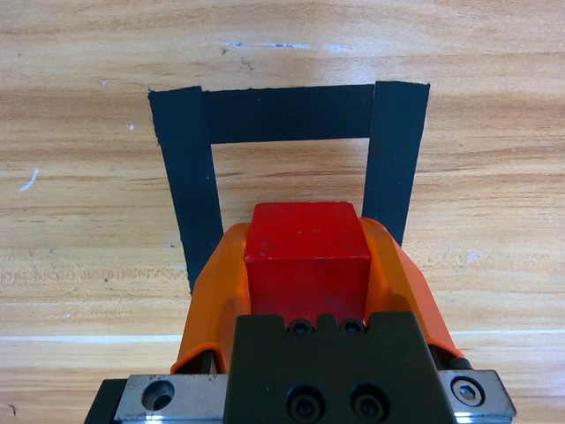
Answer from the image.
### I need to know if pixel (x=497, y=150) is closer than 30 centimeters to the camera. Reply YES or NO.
YES

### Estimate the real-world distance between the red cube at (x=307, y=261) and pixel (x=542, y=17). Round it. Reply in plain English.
The distance from the red cube at (x=307, y=261) to pixel (x=542, y=17) is 11 centimeters.

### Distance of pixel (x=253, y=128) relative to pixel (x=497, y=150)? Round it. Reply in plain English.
The distance from pixel (x=497, y=150) to pixel (x=253, y=128) is 10 centimeters.

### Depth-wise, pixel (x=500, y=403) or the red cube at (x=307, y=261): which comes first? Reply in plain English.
Looking at pixel (x=500, y=403) and the red cube at (x=307, y=261), the camera sits closer to pixel (x=500, y=403).

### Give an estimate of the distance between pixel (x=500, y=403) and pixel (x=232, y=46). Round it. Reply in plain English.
Between pixel (x=500, y=403) and pixel (x=232, y=46), the distance is 12 centimeters.

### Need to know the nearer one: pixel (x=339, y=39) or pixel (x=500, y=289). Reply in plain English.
Between pixel (x=500, y=289) and pixel (x=339, y=39), the nearer to the camera turns out to be pixel (x=339, y=39).

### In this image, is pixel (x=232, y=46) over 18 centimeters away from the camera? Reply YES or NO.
NO

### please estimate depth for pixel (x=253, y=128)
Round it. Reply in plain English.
From the lens, pixel (x=253, y=128) is about 13 centimeters away.

